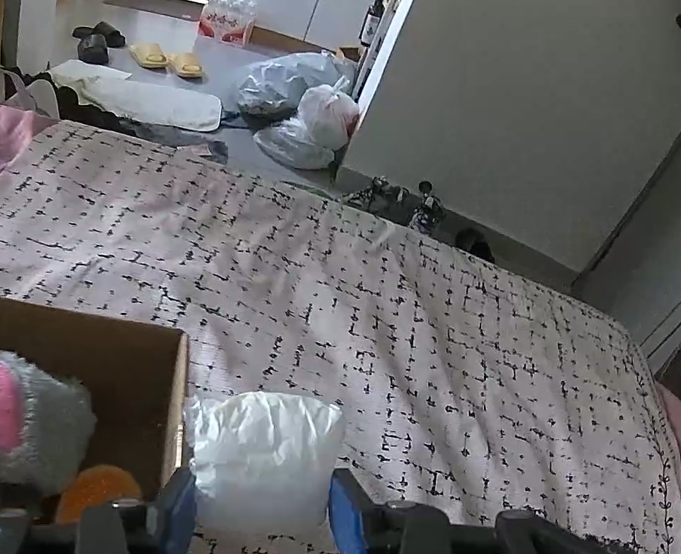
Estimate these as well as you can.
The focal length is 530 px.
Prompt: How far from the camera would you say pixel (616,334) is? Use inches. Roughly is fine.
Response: around 26 in

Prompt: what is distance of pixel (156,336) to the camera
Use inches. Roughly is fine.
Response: around 11 in

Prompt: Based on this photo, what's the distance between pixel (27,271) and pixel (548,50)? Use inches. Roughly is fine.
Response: around 55 in

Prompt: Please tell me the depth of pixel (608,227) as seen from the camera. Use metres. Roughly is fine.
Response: around 1.60 m

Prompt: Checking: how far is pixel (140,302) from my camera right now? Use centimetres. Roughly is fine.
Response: around 42 cm

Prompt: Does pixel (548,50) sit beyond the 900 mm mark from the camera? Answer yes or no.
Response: yes

